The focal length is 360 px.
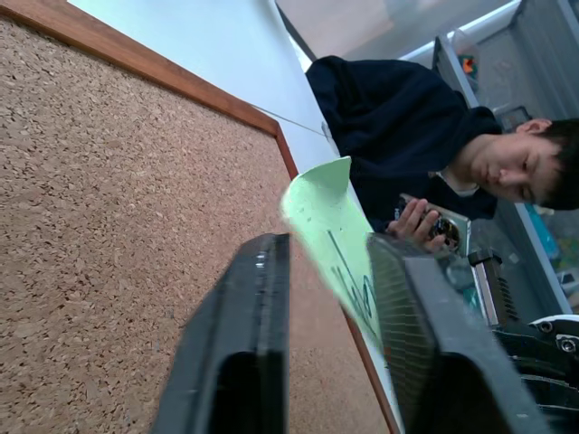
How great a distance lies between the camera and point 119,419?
9.8 centimetres

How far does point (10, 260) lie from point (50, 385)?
0.107 feet

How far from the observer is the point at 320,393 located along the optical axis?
21.1 cm

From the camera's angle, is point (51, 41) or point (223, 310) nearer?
point (223, 310)

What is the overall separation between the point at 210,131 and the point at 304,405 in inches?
6.51

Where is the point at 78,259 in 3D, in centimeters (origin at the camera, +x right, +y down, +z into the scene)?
(-6.3, 1.2, 10.5)

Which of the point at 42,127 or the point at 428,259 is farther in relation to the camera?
the point at 42,127

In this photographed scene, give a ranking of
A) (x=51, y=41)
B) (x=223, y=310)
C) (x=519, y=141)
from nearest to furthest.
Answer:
(x=223, y=310) → (x=51, y=41) → (x=519, y=141)

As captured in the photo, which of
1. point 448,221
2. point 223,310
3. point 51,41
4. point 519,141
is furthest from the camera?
point 519,141

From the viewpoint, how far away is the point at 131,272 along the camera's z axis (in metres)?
0.12

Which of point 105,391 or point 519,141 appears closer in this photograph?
point 105,391

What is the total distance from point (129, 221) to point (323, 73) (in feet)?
2.54

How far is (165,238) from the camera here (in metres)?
0.14

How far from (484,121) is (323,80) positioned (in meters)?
0.38

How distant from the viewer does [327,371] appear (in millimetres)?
229

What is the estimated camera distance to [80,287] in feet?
0.34

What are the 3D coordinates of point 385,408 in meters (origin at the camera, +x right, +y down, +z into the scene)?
(0.078, 0.154, 0.287)

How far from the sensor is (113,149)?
0.14m

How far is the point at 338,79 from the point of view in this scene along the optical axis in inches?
31.57

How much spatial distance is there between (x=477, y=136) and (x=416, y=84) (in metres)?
0.18

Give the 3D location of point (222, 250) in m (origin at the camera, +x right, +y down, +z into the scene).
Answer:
(-0.033, 0.016, 0.176)

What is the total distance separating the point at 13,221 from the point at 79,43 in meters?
0.08

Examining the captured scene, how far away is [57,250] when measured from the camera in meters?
0.10
